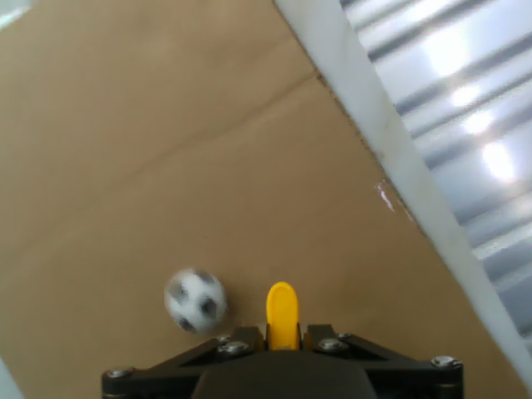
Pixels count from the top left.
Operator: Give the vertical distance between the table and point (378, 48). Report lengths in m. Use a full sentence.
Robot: Point (378, 48) is 0.000 meters above the table.
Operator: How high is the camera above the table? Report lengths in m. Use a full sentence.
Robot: The lens's height over the table is 0.339 meters.
